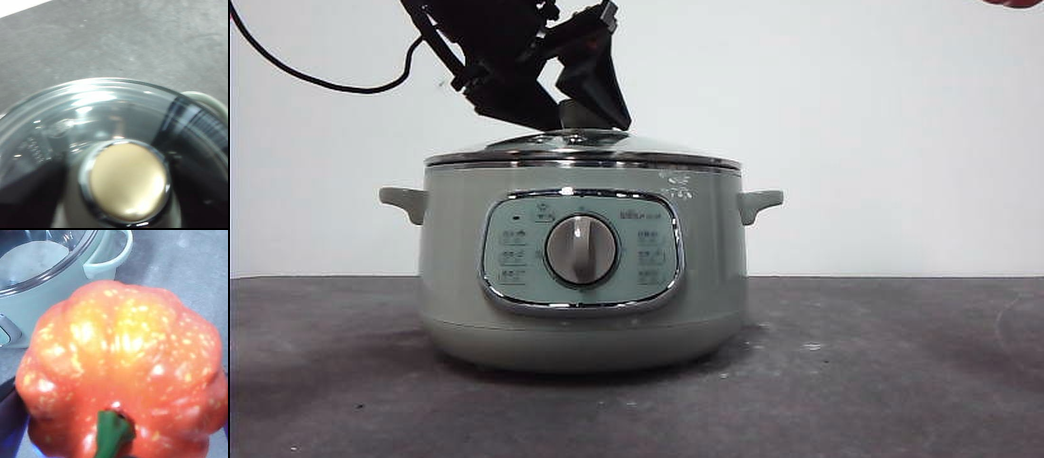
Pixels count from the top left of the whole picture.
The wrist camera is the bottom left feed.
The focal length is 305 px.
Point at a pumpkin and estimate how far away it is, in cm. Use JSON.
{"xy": [123, 382], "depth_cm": 8.7}
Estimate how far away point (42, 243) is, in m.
0.465
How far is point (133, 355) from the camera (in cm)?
8.5
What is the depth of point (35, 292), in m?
0.298
